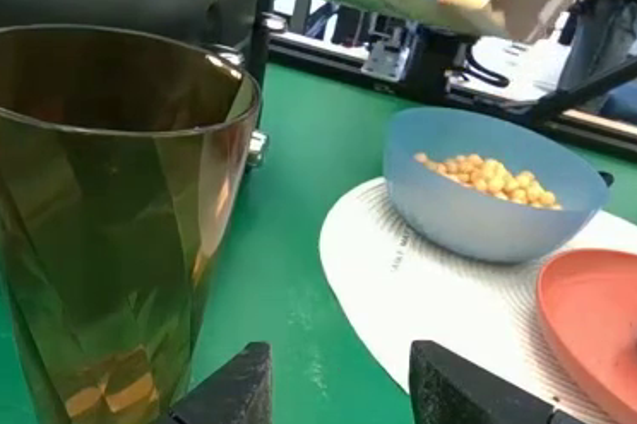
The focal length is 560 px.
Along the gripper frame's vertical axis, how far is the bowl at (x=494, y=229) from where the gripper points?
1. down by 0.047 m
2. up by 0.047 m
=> 1.
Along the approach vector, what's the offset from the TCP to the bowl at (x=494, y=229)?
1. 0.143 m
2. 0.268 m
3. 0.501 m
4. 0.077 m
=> 2.
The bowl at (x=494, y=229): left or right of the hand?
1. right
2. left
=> 1.
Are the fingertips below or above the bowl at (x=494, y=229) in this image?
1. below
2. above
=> 1.
